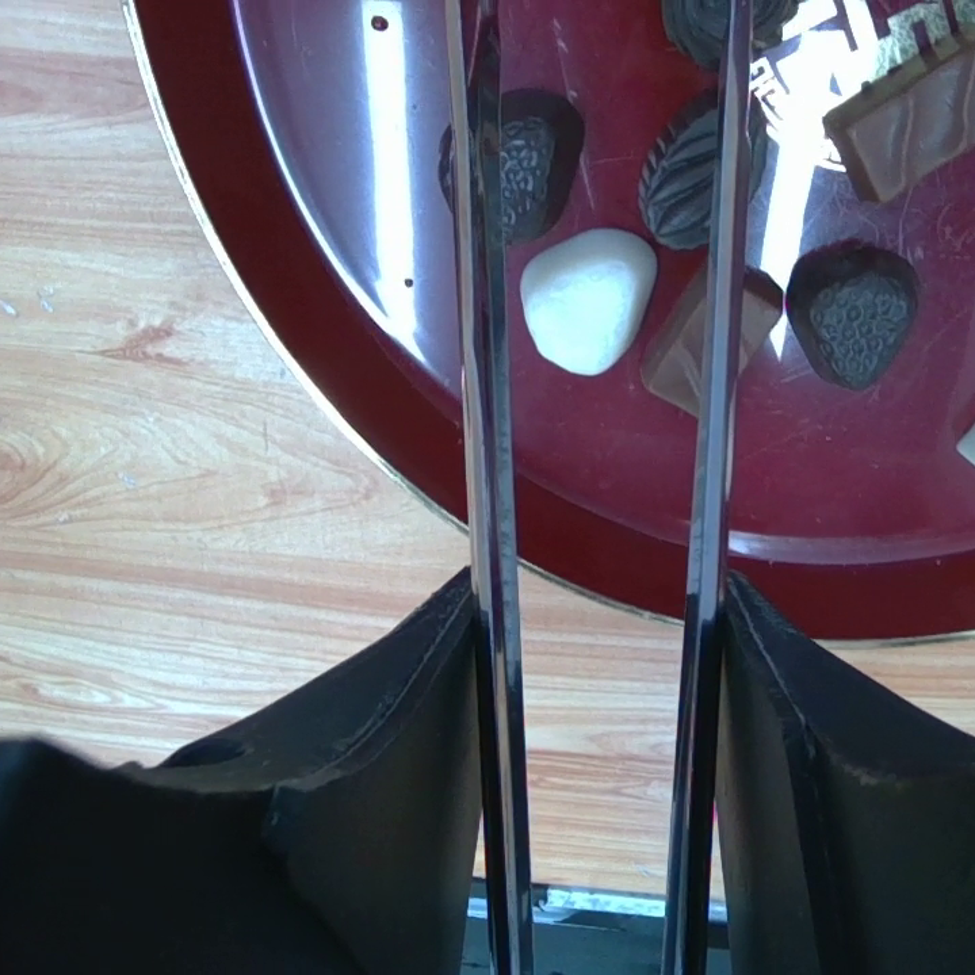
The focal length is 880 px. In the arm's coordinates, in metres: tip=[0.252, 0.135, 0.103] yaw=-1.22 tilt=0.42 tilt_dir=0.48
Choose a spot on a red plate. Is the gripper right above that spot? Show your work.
Red plate: pixel (333, 386)
Going straight down, the gripper lands at: (617, 400)
Gap right in the picture ≈ -0.066 m
Gap up in the picture ≈ 0.011 m
Picture right, in the arm's axes = (cos(yaw), sin(yaw)) = (cos(-1.22), sin(-1.22)) = (0.344, -0.939)
Picture up, in the arm's axes = (-sin(yaw), cos(yaw)) = (0.939, 0.344)
Move = gap right × picture right + gap up × picture up = -0.066 × (0.344, -0.939) + 0.011 × (0.939, 0.344) = (-0.012, 0.066) m
New position = tip + move = (0.252, 0.135) + (-0.012, 0.066) = (0.240, 0.201) m
Length of the move = √((-0.012)² + 0.066²) = 0.067 m
Lined up (within 0.02 m)? 0.067 ≥ 0.02, so no
